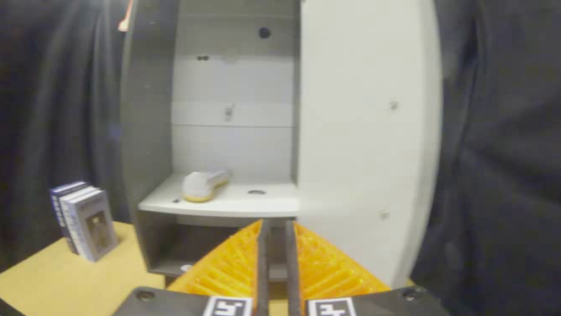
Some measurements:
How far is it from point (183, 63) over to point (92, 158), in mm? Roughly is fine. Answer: 661 millimeters
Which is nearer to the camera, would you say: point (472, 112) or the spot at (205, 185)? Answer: the spot at (205, 185)
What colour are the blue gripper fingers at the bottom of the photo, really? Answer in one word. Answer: Orange
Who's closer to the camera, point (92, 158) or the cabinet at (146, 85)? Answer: the cabinet at (146, 85)
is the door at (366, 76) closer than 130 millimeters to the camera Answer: no
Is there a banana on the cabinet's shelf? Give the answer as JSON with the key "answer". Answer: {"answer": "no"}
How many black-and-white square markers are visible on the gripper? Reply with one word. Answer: Two
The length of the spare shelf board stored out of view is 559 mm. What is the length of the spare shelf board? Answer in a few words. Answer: 559 mm
